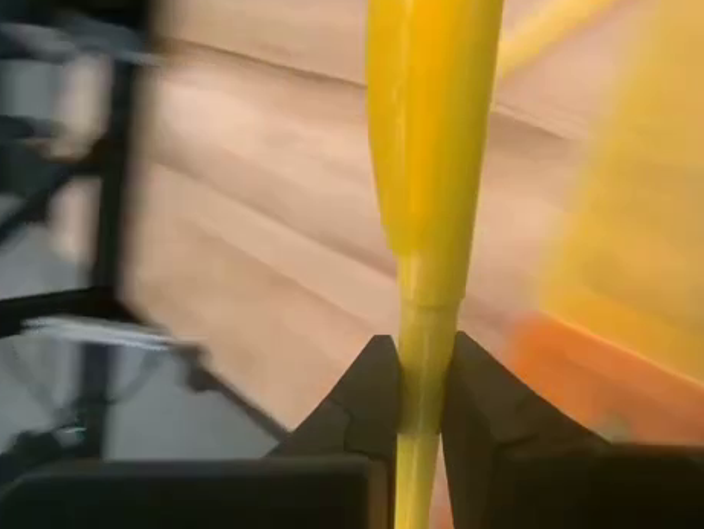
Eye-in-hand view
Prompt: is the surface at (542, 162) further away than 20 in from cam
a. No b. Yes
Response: a. No

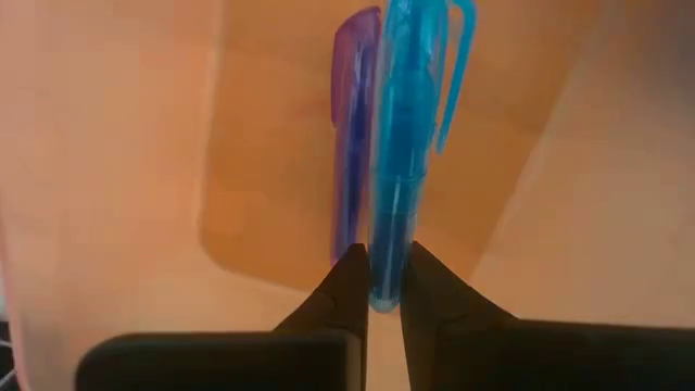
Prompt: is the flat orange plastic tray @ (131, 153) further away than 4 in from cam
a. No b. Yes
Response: b. Yes

